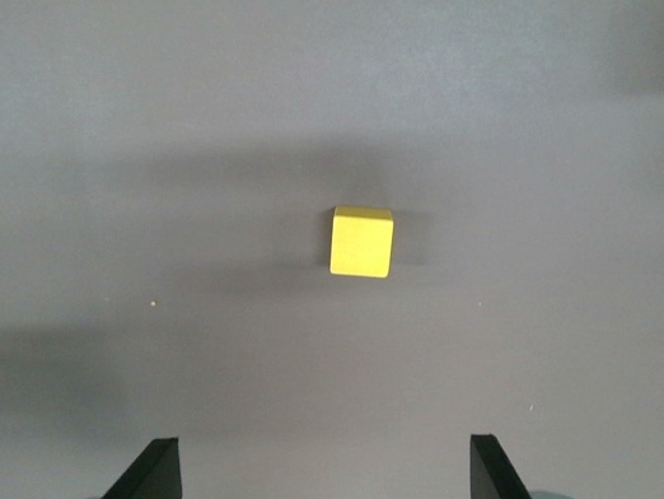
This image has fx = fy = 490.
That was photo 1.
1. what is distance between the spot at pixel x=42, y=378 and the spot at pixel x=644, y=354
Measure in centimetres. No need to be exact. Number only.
62
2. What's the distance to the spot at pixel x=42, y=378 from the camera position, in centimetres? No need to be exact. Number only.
52
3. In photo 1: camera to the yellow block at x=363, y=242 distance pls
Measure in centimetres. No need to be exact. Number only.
41
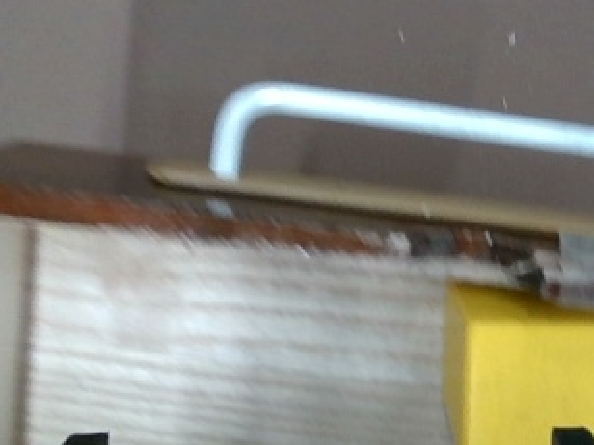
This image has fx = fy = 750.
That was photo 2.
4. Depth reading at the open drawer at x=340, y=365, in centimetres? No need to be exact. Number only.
29
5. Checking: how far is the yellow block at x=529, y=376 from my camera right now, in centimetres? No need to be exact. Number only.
21
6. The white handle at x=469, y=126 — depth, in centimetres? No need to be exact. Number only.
23
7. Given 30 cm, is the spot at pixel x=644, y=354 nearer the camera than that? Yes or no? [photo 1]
No
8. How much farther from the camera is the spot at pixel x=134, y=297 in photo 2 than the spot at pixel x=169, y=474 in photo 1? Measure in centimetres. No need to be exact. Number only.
14
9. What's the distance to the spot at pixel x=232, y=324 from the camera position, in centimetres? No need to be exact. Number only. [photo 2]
29
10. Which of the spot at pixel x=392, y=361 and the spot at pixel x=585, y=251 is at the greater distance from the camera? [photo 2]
spot at pixel x=392, y=361
